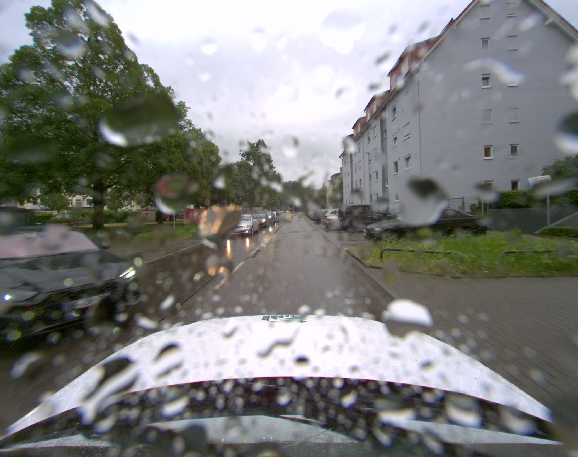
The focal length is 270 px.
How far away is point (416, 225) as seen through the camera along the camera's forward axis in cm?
1037

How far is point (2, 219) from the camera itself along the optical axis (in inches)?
481

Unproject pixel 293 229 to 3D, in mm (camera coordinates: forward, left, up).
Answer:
(20168, -332, -51)

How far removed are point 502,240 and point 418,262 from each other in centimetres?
289

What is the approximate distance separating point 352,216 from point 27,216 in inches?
678

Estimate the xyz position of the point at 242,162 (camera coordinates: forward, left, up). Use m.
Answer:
(36.32, 6.36, 8.92)

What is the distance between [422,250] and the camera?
23.0 ft

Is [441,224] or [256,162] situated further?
[256,162]

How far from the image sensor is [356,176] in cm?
4421

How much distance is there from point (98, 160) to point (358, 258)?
532 inches

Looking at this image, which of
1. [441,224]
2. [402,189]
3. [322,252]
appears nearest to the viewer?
[322,252]

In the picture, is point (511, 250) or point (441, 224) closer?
point (511, 250)

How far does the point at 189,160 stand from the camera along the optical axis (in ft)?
63.5

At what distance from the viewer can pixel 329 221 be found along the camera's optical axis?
64.1 ft

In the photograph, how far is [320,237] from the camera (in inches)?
550

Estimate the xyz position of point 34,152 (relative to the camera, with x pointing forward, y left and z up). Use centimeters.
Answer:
(1261, 1242, 365)

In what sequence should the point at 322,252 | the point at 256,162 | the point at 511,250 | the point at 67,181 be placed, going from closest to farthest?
1. the point at 511,250
2. the point at 322,252
3. the point at 67,181
4. the point at 256,162

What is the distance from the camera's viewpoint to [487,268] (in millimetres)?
5933

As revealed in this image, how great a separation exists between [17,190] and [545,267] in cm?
2210

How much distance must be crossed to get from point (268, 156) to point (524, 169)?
89.3 ft

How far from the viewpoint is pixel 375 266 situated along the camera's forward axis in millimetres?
6865

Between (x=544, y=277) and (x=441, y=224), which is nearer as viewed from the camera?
(x=544, y=277)

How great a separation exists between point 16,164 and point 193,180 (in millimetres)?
9124
